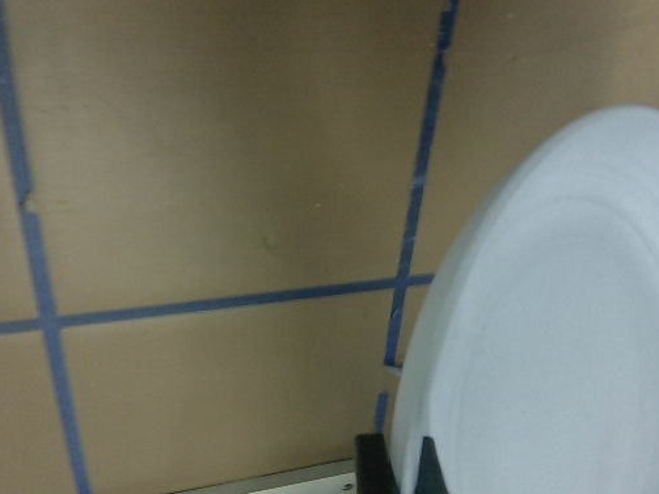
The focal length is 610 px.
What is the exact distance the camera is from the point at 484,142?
410 millimetres

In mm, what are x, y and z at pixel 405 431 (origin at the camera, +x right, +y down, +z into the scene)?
(18, 44, 145)

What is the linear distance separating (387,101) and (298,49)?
0.214ft

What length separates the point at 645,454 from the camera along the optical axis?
0.740 ft

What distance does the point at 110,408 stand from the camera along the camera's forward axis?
0.44m

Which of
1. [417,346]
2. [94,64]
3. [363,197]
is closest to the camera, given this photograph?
[417,346]

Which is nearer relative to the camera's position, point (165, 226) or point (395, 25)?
point (395, 25)

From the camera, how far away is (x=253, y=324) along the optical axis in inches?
17.18

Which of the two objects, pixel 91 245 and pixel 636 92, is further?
pixel 636 92

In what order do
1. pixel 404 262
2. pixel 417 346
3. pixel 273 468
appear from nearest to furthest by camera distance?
pixel 417 346
pixel 404 262
pixel 273 468

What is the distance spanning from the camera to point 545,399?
0.667ft

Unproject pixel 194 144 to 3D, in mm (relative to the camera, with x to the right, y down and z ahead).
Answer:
(-78, -59, 356)

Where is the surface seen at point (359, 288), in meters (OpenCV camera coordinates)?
(0.022, 0.031, 0.447)

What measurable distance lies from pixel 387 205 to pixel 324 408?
19.0 cm

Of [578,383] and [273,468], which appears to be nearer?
[578,383]

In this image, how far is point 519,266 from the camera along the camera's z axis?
0.610ft

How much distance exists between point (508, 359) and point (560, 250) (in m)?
0.04

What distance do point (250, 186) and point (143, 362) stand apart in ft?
0.49

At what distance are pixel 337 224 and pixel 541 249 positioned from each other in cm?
23.2

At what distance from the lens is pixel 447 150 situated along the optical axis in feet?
1.33

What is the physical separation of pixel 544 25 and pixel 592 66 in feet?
0.17

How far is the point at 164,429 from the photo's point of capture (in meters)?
0.47

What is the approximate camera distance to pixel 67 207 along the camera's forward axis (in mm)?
355
